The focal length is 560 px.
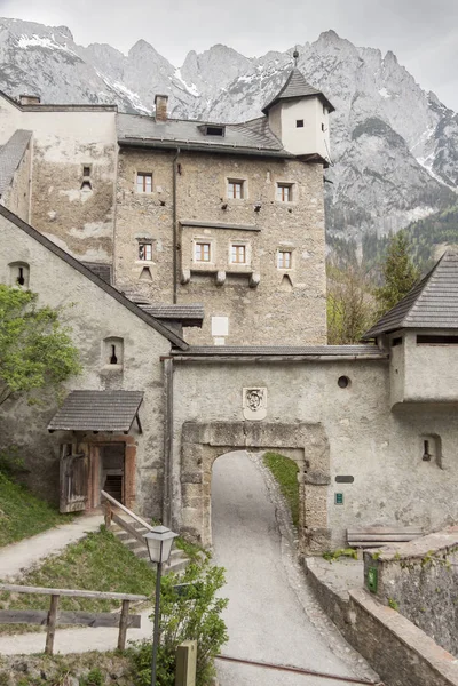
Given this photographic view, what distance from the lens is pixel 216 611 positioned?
9133 millimetres

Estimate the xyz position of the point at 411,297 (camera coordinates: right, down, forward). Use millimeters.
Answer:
(5302, -1313, 16281)

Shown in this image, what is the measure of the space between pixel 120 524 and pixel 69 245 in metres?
17.6

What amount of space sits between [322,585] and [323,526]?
7.90 ft

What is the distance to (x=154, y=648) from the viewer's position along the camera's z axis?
788cm

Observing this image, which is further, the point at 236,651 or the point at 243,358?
the point at 243,358

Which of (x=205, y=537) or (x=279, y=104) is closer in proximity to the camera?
(x=205, y=537)

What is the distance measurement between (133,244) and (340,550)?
17966mm

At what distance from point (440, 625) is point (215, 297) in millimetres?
18388

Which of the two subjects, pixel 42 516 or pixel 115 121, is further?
pixel 115 121

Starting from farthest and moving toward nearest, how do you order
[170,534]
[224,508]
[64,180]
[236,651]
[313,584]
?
[64,180] > [224,508] > [313,584] > [236,651] > [170,534]

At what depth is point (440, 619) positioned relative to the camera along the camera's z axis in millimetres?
13234

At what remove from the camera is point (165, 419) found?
53.1 ft

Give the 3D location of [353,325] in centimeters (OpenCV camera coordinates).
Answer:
(767, -110, 3462)

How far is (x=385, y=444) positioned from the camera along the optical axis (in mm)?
16062

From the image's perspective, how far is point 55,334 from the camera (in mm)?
15961

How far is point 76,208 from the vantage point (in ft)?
92.5

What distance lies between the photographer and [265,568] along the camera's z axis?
15.2 m

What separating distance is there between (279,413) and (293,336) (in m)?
13.0

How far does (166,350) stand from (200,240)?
12.8m

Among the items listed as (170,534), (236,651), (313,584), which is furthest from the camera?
(313,584)

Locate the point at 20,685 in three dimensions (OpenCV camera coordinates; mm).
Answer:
(-2636, 4326, 7074)

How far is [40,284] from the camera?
16.5m
